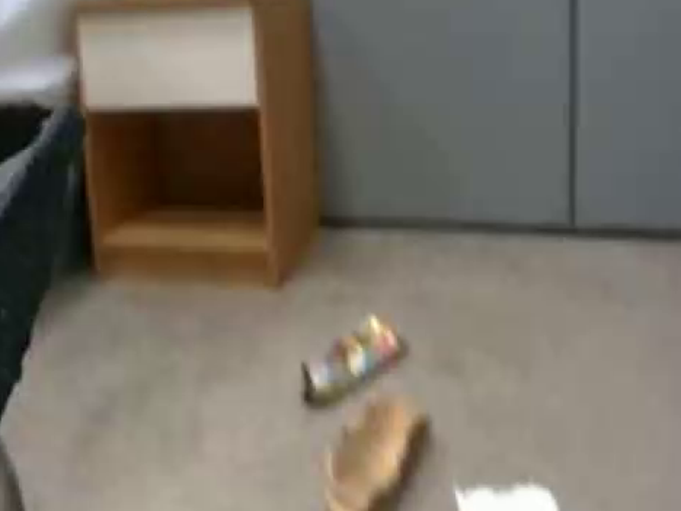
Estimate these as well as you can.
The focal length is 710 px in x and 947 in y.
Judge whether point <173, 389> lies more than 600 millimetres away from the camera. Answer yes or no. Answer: Yes.
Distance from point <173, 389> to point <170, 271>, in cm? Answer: 36.3
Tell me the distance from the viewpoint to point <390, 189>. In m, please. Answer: 1.573
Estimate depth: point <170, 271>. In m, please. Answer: 1.408
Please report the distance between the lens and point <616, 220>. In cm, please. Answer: 145.7
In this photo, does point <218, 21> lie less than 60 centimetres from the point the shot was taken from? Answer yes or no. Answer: No.
